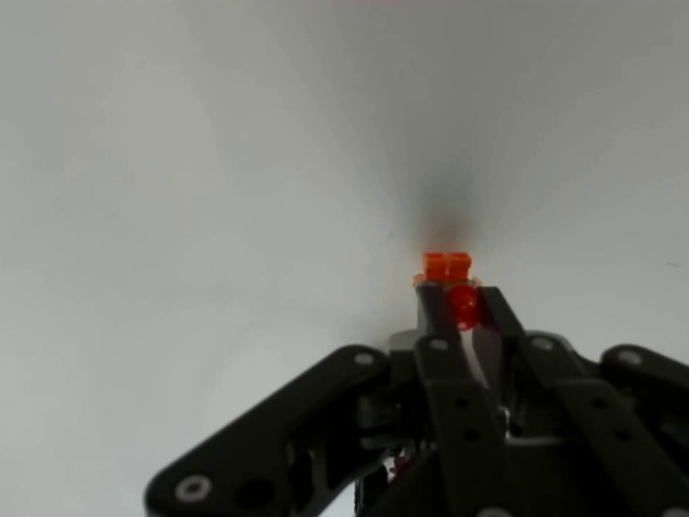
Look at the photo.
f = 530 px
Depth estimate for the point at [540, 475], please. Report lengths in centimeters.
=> 8.6
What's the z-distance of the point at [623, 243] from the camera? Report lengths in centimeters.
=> 18.7
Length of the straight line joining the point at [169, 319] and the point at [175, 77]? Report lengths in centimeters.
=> 8.5
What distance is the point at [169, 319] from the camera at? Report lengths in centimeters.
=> 19.5
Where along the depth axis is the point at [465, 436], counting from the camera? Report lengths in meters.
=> 0.087
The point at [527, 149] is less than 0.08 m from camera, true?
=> no
